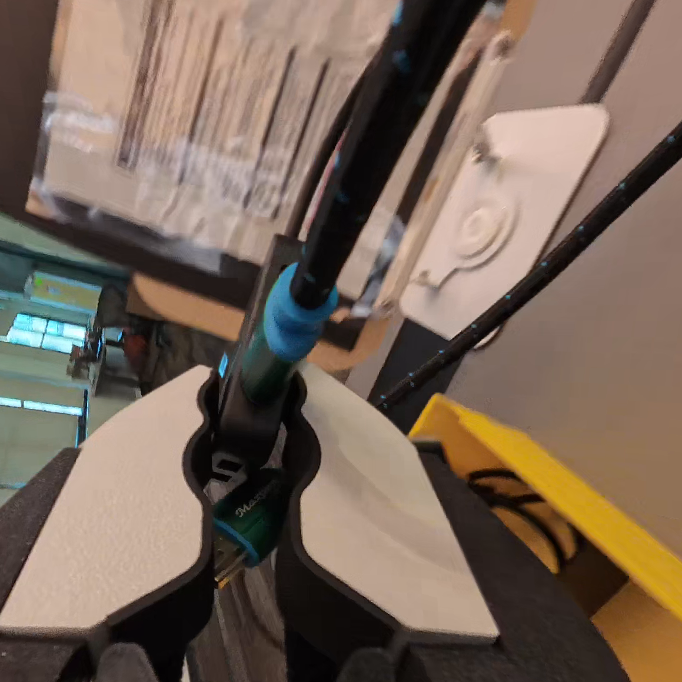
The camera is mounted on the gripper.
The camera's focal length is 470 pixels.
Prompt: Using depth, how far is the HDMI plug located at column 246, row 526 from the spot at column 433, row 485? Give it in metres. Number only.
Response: 0.042

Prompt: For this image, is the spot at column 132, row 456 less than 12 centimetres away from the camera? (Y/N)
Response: Y

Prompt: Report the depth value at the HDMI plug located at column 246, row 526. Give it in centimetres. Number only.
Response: 9.9

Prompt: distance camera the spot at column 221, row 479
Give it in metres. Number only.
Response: 0.114

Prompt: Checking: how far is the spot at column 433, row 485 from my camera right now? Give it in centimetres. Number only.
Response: 8.8

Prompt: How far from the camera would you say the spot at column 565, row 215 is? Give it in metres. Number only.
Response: 0.484

